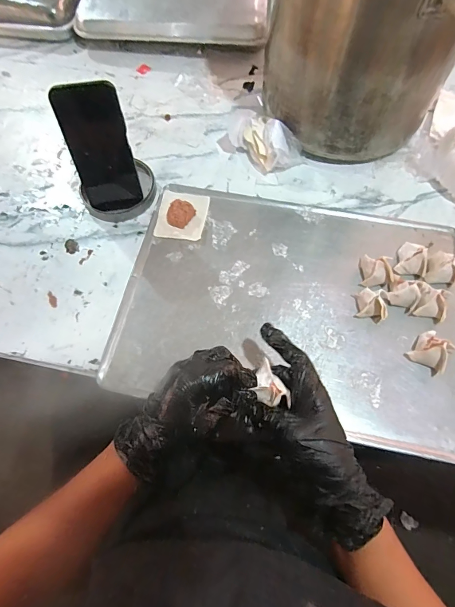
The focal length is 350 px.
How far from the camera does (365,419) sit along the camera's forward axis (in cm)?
41.4

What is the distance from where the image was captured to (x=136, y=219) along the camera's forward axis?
1.815 feet

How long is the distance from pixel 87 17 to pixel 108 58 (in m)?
0.072

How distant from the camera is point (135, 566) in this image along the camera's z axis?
249mm

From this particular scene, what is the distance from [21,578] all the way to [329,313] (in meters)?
0.411

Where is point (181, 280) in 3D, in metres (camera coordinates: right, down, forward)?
(-0.066, -0.033, 0.499)

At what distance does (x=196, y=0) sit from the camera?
0.704 m

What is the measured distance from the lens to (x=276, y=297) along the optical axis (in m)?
0.484

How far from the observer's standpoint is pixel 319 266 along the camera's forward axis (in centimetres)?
50.2

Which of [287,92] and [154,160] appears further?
[154,160]

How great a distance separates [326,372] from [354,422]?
64mm

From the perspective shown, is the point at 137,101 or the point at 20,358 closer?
the point at 20,358

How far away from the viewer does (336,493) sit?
29.6 centimetres

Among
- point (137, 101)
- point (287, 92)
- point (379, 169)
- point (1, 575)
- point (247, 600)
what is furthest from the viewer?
point (137, 101)

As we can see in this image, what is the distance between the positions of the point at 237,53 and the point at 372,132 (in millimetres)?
381

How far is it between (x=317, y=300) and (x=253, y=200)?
0.194 m

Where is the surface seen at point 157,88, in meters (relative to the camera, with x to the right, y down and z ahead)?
(-0.137, -0.421, 0.689)

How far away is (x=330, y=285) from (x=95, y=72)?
0.631 metres

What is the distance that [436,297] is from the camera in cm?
44.6

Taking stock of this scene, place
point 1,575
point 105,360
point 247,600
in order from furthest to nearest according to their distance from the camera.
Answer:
point 105,360 → point 1,575 → point 247,600

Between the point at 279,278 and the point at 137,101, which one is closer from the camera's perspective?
the point at 279,278

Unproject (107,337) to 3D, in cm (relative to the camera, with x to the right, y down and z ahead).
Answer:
(-15.9, 4.4, 46.6)

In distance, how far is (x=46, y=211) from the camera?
56.7 centimetres
